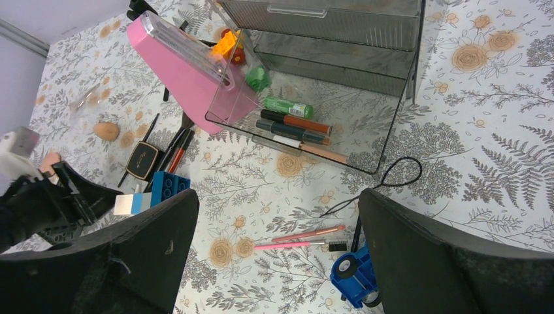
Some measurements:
If the screen darkens row by row starting at the top, which of the green tube at (276, 104) or the black brush at (337, 245) goes dark first? the green tube
If the image were displayed upside down on a monitor, which of the black brush at (337, 245) or the green tube at (276, 104) would a viewer see further up the screen? the black brush
